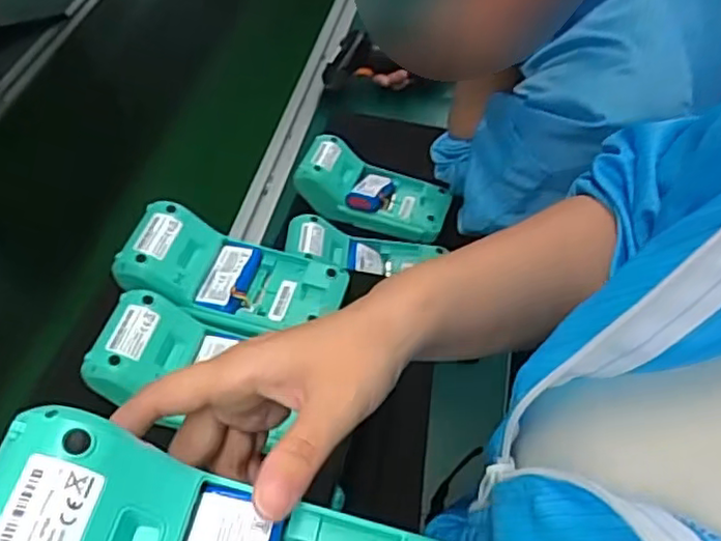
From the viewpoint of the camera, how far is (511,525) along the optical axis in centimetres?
26.4

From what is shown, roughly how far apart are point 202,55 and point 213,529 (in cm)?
129.6

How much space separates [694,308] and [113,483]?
19.0cm

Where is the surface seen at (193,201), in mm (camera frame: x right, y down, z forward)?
(-309, -127, 1230)

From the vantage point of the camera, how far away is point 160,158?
1206mm

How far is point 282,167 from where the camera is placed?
2.804 ft

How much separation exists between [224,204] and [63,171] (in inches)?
11.22

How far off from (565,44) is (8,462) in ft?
1.709

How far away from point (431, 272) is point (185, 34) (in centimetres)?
164.2

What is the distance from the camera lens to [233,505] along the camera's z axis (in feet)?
0.805

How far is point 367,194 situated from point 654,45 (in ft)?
1.109

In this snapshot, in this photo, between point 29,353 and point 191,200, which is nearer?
point 29,353

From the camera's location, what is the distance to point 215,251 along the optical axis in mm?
549

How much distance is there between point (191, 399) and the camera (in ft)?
0.878

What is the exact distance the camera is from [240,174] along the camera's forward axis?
4.058 feet

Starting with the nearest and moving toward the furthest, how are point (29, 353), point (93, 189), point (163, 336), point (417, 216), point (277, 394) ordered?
point (277, 394) < point (163, 336) < point (417, 216) < point (29, 353) < point (93, 189)

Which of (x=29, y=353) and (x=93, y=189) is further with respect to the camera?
(x=93, y=189)

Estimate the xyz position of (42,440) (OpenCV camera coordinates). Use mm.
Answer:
(-100, 54, 210)

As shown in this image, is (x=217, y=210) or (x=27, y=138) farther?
(x=217, y=210)

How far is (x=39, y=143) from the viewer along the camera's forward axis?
104.4 centimetres

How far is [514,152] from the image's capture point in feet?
2.034

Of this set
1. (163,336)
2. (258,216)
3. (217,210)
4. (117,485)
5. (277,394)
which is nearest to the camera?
(117,485)

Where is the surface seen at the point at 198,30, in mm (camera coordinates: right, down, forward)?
(-436, -645, 1791)
